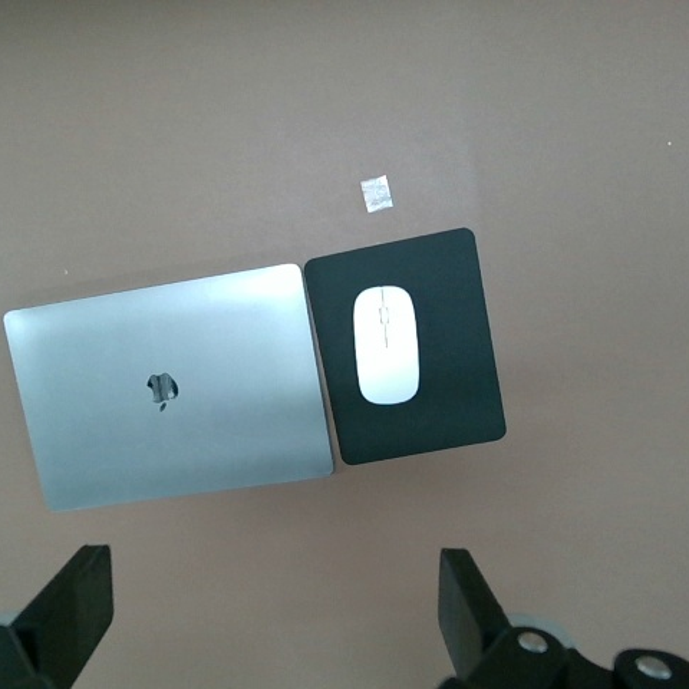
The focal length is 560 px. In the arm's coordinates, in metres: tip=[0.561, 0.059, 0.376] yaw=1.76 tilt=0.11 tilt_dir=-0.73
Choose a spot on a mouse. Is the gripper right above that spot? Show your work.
Mouse: at (385, 312)
Spot straight below the gripper: (335, 353)
Offset right in the picture: about 0.047 m
Offset up in the picture: about 0.040 m
Picture right, in the arm's axes = (cos(yaw), sin(yaw)) = (cos(1.76), sin(1.76)) = (-0.188, 0.982)
Picture up, in the arm's axes = (-sin(yaw), cos(yaw)) = (-0.982, -0.188)
Move = offset right * picture right + offset up * picture up = 0.047 * (-0.188, 0.982) + 0.040 * (-0.982, -0.188) = (-0.048, 0.039) m
Target = tip + move = (0.561, 0.059) + (-0.048, 0.039) = (0.513, 0.098) m
Length of the move = sqrt((-0.048)^2 + 0.039^2) = 0.062 m
Lined up (within 0.02 m)? 0.062 >= 0.02, so no
